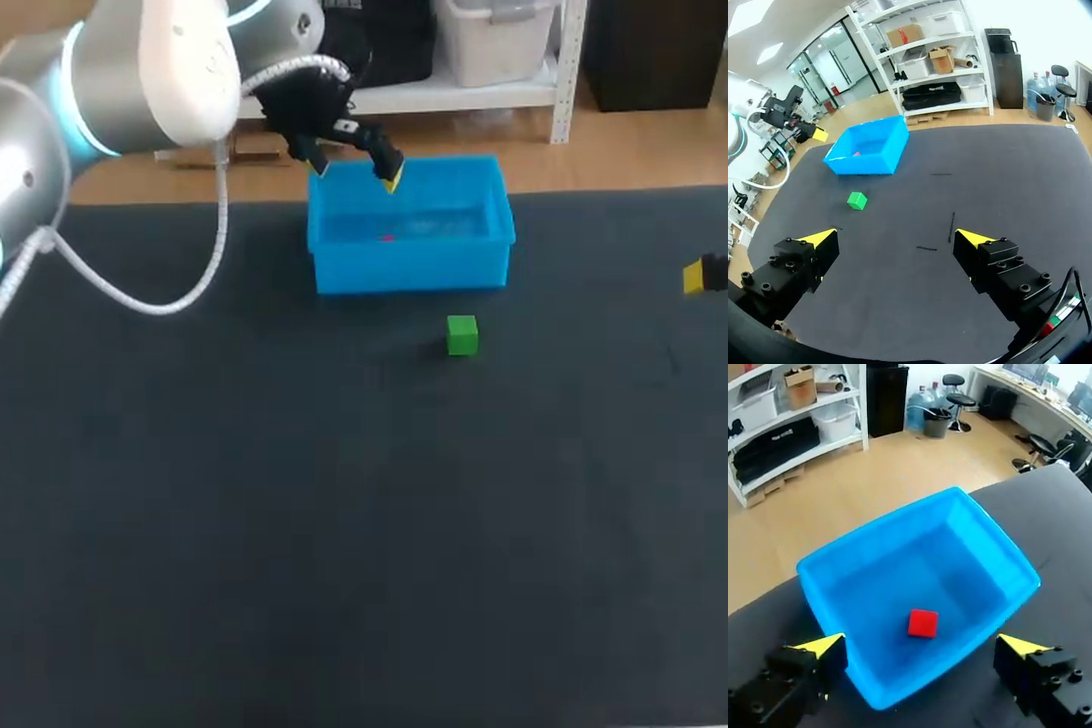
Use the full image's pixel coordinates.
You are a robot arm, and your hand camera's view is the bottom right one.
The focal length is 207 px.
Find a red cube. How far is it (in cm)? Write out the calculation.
Pixel: (924, 622)
Opposite edges: (908, 622), (937, 625)
Apparent size = √((937 - 908)² + (625 - 622)²) = 29 px
Actual size ≈ 3.2 cm
Depth = focal length × actual size / apparent size = 207 × 3.2 / 29 = 22.8 cm
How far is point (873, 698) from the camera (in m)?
0.14
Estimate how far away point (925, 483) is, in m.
1.36
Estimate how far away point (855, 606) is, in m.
0.24
